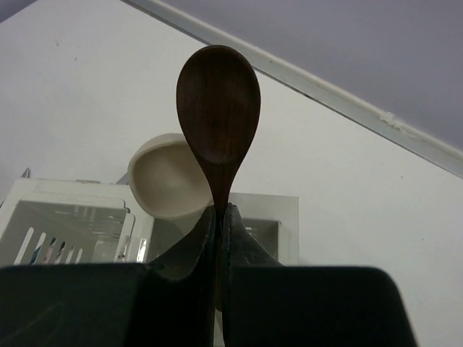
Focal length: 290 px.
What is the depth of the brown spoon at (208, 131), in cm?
11.5
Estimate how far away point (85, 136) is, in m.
0.358
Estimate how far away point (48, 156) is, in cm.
34.7
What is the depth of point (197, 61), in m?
0.103
